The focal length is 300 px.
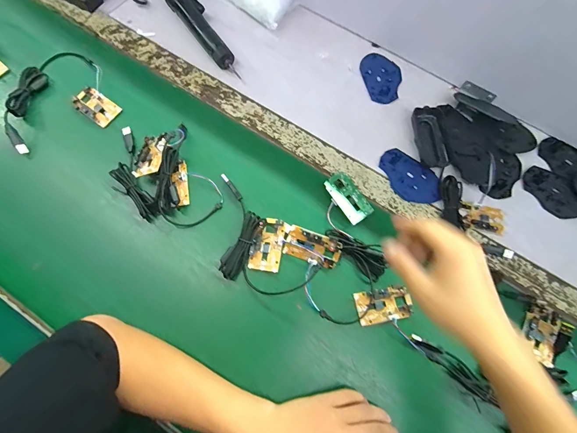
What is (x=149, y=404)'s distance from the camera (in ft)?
1.13

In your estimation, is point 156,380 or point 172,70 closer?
point 156,380

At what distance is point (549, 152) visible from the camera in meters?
0.53

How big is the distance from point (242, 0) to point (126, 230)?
464 mm

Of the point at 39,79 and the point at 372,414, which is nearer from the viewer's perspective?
the point at 372,414

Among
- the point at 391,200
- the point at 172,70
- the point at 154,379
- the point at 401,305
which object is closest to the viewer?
the point at 154,379

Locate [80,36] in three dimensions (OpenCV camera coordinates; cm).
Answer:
(-39.1, -33.9, 56.9)

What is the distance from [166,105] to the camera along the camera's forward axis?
51.9 cm

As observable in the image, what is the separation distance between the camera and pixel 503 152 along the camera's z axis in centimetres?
52.1

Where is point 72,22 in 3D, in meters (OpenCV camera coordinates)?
(-0.411, -0.370, 0.577)

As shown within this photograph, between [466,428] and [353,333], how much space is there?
0.22m

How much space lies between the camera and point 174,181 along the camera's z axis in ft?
1.55

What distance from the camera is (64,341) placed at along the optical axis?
313mm

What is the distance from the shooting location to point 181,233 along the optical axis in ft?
1.51

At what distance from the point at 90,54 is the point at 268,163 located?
0.40m

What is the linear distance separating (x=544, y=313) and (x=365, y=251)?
26.8cm

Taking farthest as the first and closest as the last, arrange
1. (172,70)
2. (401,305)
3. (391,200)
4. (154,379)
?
(172,70)
(391,200)
(401,305)
(154,379)

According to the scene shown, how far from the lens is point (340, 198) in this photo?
45.8 cm

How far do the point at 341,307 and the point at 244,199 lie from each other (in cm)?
22.9

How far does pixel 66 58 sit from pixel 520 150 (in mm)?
831

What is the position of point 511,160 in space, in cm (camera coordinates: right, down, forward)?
(38.1, -9.6, 51.8)

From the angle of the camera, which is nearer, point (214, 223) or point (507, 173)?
point (214, 223)

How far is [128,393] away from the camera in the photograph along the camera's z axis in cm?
34.2
